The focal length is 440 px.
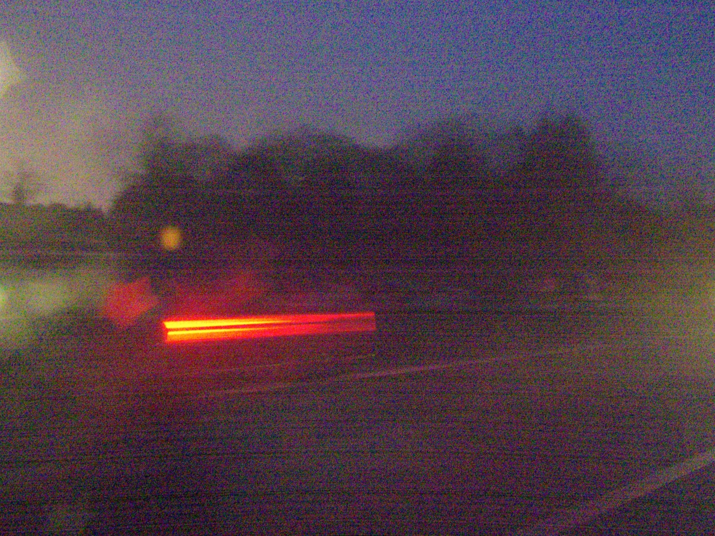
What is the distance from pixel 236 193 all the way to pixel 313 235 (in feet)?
27.2

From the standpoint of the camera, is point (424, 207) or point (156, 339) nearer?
point (156, 339)

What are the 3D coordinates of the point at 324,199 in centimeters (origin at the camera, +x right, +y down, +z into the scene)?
(-200, -393, 2628)

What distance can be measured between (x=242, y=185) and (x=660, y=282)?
91.2 feet

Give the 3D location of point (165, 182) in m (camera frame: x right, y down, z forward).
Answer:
(-16.59, -7.12, 38.24)

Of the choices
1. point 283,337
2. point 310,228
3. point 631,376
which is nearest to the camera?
point 283,337

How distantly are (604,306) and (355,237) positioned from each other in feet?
40.5

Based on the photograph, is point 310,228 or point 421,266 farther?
point 310,228

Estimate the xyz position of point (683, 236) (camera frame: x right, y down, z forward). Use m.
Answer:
(25.78, -2.39, 34.63)

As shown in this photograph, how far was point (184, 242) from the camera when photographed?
26410 mm

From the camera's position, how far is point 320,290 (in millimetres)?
3749

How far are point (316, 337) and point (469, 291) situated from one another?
722 inches

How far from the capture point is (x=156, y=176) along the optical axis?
38.3 m

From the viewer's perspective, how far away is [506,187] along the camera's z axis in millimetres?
28752

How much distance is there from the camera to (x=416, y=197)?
25.3 m

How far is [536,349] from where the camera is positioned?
852cm

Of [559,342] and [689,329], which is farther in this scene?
[689,329]

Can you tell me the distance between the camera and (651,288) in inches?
1028

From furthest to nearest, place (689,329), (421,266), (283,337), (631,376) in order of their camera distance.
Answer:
(421,266)
(689,329)
(631,376)
(283,337)

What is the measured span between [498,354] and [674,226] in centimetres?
3542

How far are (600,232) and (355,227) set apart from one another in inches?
610

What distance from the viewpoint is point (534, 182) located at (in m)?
31.0

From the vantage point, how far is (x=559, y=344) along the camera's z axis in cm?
899
